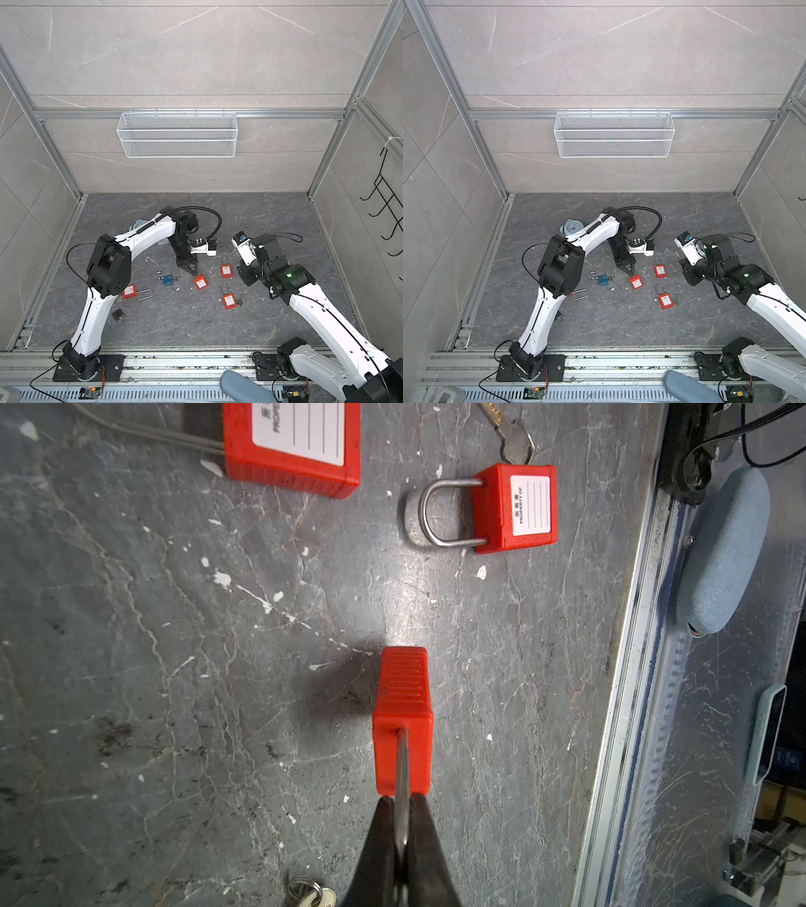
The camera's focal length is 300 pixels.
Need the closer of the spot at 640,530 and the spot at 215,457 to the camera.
spot at 215,457
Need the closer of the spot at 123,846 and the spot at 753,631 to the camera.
spot at 123,846
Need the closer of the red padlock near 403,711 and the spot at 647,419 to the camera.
red padlock near 403,711
